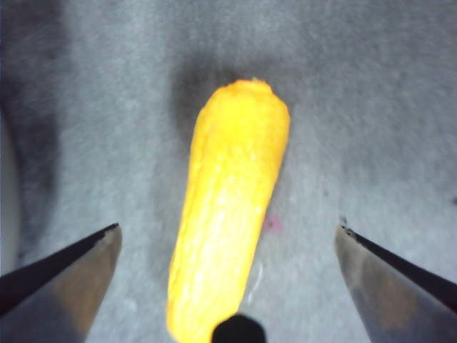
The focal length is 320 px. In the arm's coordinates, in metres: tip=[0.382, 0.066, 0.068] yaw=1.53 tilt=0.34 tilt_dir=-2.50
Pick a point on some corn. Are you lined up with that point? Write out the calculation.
Corn: at (235, 179)
Where the gripper would land: (244, 235)
Gap right in the picture ≈ -0.003 m
Gap up in the picture ≈ 0.025 m
Picture right, in the arm's axes = (cos(yaw), sin(yaw)) = (cos(1.53), sin(1.53)) = (0.041, 0.999)
Picture up, in the arm's axes = (-sin(yaw), cos(yaw)) = (-0.999, 0.041)
Move = gap right × picture right + gap up × picture up = -0.003 × (0.041, 0.999) + 0.025 × (-0.999, 0.041) = (-0.025, -0.002) m
New position = tip + move = (0.382, 0.066) + (-0.025, -0.002) = (0.357, 0.064) m
Distance to move = √((-0.025)² + (-0.002)²) = 0.025 m
Lined up (within 0.02 m)? 0.025 ≥ 0.02, so no
